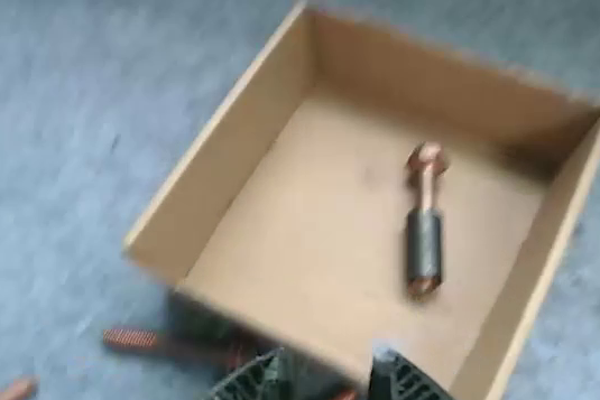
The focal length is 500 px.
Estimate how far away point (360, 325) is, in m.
0.236
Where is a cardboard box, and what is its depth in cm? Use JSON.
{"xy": [275, 222], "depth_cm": 25.8}
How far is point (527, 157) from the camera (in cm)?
26.4
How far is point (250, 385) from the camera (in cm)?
11.2
